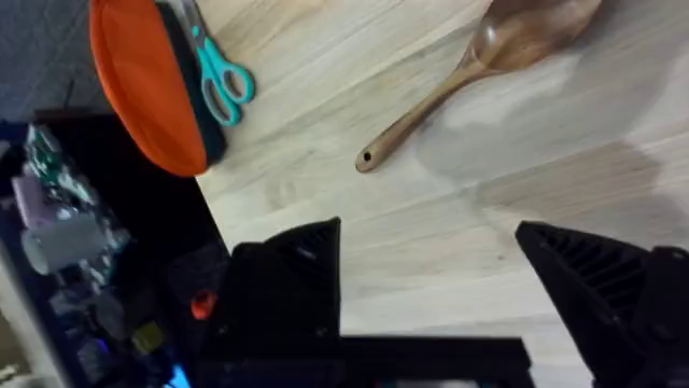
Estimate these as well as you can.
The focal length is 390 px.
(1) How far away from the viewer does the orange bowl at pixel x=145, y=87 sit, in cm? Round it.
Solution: 47
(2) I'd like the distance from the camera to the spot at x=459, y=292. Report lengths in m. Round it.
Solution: 0.42
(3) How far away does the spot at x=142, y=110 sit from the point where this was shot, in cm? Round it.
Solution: 47
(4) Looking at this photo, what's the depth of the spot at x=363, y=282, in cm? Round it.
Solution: 48
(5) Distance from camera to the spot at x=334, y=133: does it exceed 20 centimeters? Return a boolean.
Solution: True
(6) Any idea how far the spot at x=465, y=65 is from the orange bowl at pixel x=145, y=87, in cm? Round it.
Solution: 37
